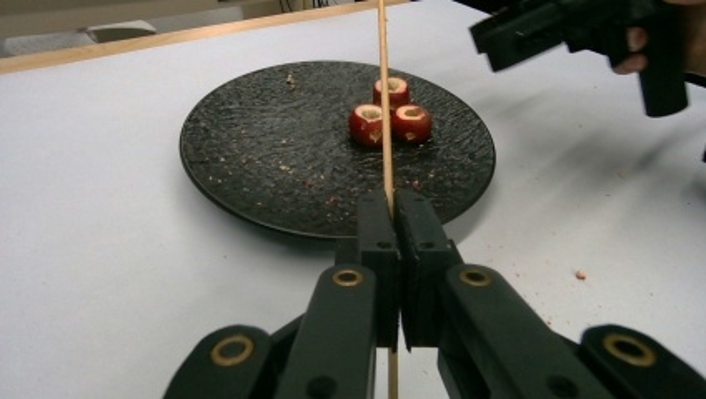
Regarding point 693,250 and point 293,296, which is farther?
point 693,250

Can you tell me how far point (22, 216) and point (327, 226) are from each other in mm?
172

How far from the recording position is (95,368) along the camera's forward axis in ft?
0.476

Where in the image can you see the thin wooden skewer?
(383, 100)

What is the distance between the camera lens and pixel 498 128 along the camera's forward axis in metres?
0.306

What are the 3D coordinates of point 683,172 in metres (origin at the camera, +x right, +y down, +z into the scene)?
(0.256, -0.021, 0.276)

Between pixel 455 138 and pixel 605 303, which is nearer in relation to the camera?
pixel 605 303

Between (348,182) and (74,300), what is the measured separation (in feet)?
0.499

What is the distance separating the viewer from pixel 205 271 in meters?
0.182

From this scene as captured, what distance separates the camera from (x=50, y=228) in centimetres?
19.5

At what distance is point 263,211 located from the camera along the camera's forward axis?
7.37 inches

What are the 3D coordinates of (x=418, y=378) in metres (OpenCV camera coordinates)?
(0.028, 0.076, 0.151)

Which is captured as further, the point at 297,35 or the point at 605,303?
the point at 297,35

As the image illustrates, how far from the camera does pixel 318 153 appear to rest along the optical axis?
0.246 m

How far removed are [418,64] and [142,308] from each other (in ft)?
1.144

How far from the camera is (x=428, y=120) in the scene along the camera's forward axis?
0.843 feet

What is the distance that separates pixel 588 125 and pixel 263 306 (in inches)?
12.50

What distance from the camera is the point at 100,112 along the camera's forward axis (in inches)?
11.08
